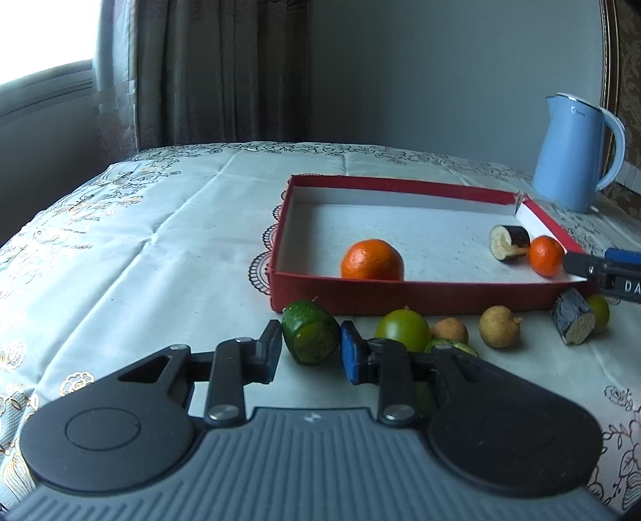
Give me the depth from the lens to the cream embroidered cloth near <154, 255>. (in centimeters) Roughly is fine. 25
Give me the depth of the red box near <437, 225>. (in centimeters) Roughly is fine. 32
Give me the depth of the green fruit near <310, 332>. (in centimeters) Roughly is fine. 14
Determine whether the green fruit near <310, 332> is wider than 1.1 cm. yes
